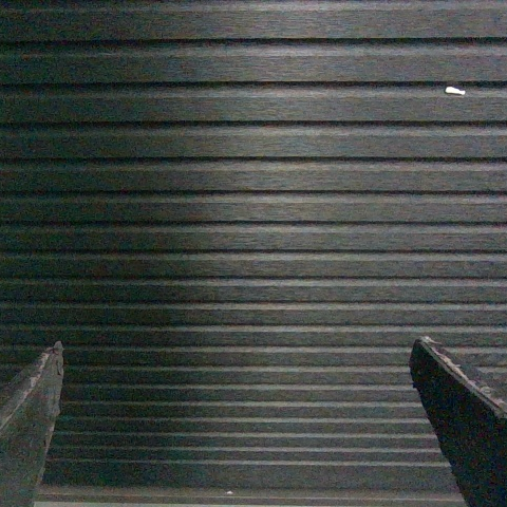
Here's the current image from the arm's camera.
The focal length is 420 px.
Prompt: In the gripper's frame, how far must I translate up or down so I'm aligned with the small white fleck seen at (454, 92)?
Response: up: 3.3 cm

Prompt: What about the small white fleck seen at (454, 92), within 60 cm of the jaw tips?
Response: yes

